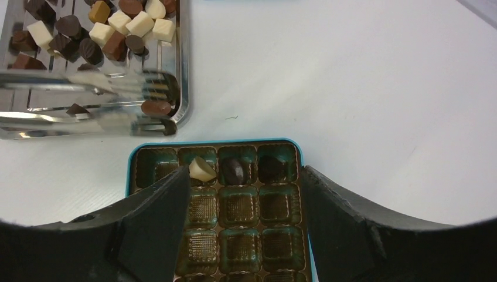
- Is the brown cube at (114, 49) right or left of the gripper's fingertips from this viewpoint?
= left
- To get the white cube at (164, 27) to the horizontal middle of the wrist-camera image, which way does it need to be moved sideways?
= right
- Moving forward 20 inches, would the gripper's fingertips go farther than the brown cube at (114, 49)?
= Yes.
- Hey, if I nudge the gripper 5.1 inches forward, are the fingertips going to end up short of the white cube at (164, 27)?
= Yes.
